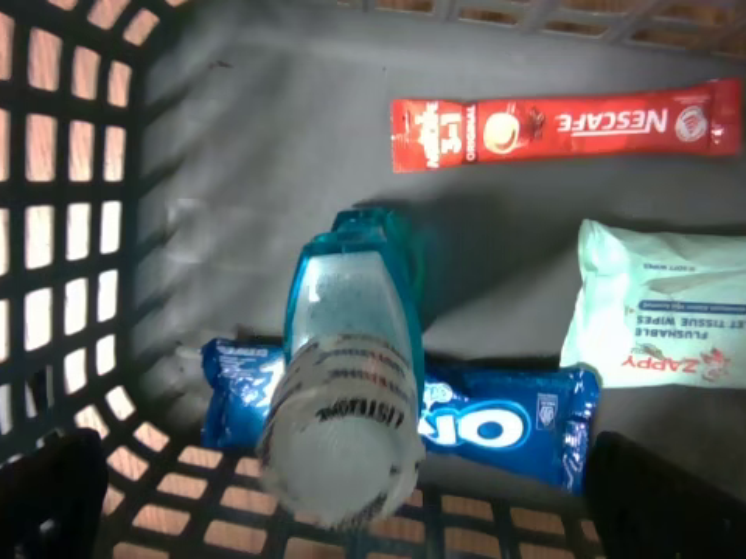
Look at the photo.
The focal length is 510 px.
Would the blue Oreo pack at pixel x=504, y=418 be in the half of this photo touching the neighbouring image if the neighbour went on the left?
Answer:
no
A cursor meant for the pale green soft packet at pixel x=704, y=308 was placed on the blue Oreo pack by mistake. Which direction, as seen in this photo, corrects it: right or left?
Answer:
right
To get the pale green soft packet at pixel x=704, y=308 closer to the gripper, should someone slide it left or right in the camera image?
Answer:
left
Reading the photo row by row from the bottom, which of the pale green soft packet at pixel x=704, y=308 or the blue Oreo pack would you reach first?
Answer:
the blue Oreo pack
